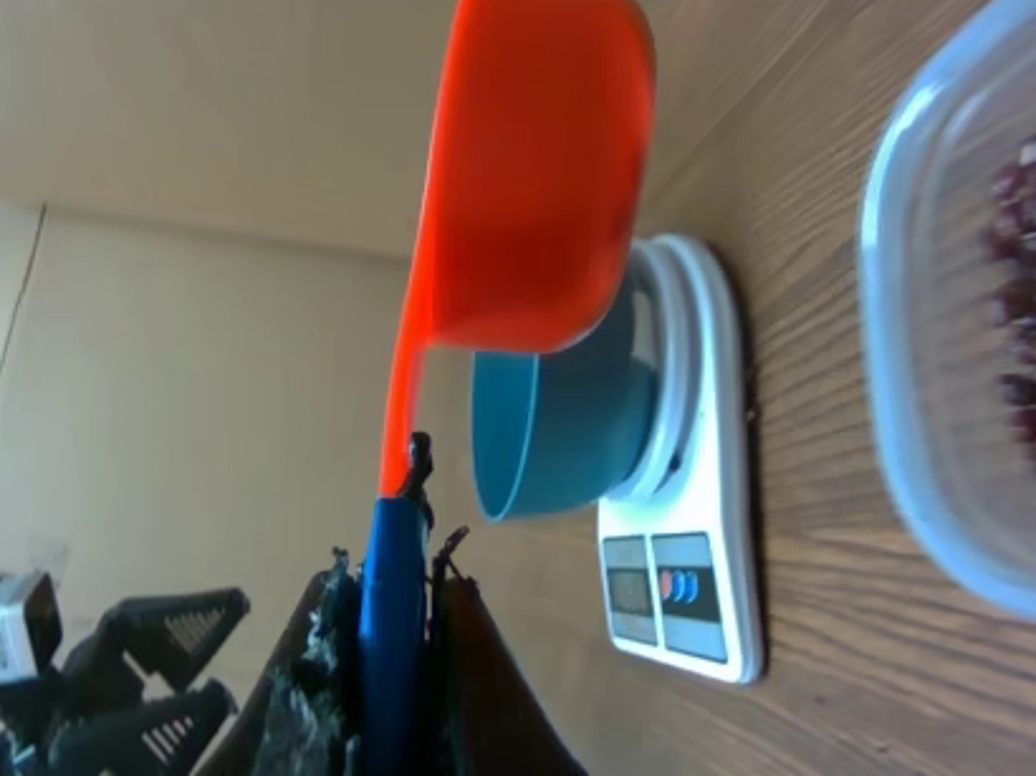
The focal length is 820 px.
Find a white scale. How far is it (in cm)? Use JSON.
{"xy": [670, 524], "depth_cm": 40.1}
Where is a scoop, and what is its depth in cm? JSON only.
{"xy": [542, 127], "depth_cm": 10.9}
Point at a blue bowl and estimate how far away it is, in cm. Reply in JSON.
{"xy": [564, 400], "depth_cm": 36.8}
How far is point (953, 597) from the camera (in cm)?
24.9
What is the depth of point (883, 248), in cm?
18.6
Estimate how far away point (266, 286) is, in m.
1.211
